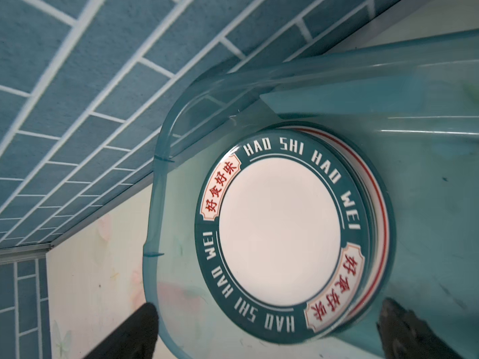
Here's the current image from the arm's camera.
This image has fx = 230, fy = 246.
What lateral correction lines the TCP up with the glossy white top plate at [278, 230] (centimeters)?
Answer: 1.7 right
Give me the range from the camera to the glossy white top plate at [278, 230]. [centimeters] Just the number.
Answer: 22.4
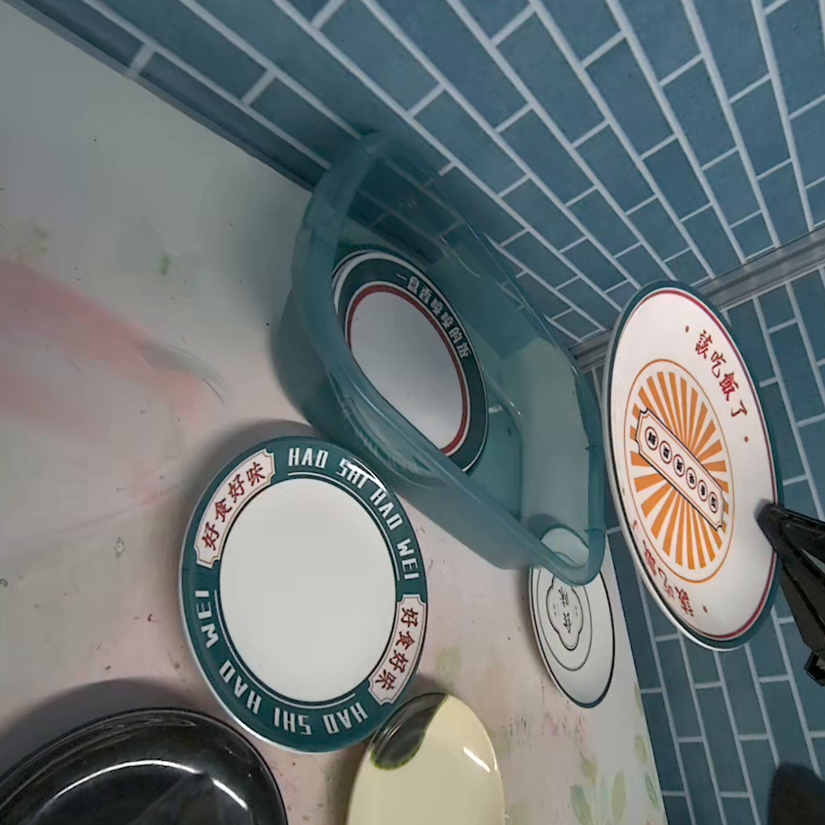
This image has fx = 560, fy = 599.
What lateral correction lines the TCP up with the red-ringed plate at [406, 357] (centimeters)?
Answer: 6.8 left
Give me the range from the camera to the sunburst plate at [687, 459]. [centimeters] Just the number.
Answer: 30.5
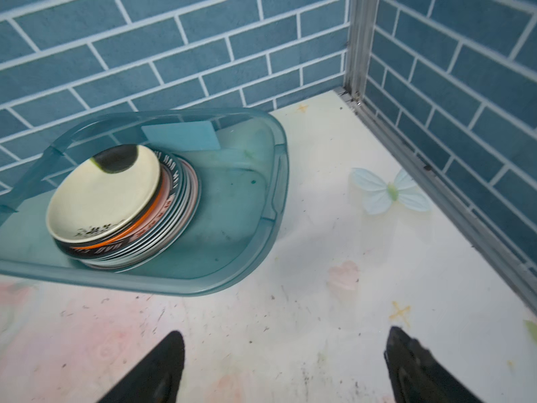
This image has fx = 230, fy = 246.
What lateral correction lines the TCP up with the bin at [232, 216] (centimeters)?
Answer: 6.7 left
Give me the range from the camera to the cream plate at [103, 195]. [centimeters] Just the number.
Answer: 33.2
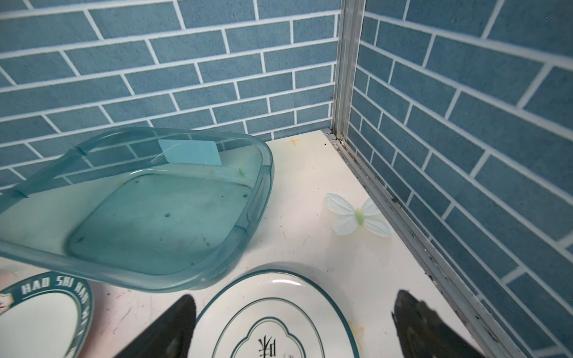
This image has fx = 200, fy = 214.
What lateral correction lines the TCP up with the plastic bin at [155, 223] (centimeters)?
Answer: 22.4 left
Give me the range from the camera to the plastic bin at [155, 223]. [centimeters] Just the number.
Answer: 33.8
